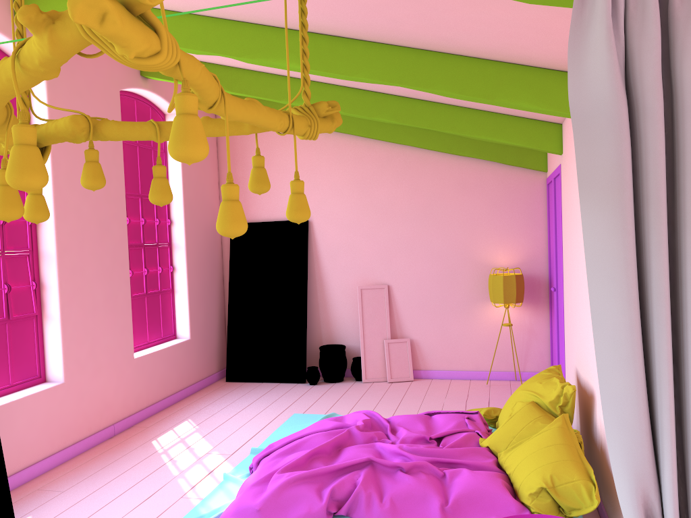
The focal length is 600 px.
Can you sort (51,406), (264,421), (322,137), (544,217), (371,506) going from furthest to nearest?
1. (322,137)
2. (544,217)
3. (264,421)
4. (51,406)
5. (371,506)

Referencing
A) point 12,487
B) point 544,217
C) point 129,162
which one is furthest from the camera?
point 544,217

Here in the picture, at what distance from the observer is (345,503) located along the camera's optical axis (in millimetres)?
3714

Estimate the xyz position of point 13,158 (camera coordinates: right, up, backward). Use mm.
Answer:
(-855, 278, -1542)

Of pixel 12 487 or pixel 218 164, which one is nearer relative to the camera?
pixel 12 487

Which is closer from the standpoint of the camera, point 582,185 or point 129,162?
point 582,185

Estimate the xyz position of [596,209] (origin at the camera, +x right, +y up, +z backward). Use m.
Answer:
(0.81, 0.18, -1.93)

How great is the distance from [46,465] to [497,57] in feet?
16.1

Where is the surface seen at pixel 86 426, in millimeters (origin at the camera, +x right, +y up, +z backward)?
(-2482, -1538, -5724)

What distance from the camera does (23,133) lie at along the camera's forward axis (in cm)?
155

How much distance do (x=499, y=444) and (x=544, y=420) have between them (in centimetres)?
35

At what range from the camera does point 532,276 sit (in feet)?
25.1

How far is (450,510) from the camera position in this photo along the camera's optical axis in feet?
11.6

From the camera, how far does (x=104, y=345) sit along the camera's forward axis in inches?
237

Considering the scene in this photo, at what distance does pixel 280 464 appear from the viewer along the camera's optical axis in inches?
170

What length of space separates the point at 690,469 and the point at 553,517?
1.41 metres

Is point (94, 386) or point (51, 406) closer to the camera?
point (51, 406)

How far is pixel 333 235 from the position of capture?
27.1 feet

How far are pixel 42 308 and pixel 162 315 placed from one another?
2.09 meters

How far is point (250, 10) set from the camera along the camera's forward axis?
4.17 meters

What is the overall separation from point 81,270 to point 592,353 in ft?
15.0

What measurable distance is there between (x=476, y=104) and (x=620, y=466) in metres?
4.30

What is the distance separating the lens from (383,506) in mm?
3608
